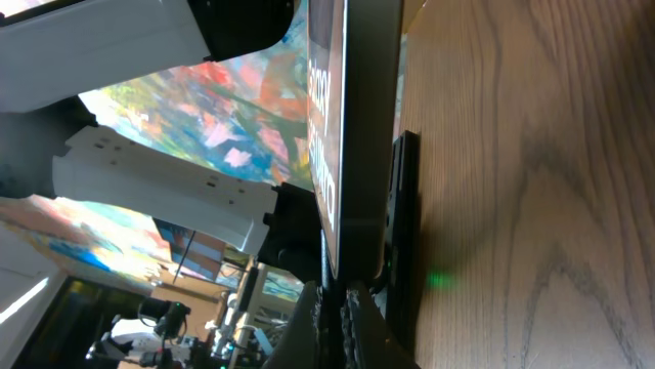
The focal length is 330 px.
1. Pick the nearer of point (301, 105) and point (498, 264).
point (498, 264)
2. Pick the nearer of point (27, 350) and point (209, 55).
point (209, 55)
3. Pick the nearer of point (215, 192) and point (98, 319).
point (215, 192)
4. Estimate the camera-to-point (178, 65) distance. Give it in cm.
22.3 cm
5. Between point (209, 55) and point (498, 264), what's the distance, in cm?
26.1 cm
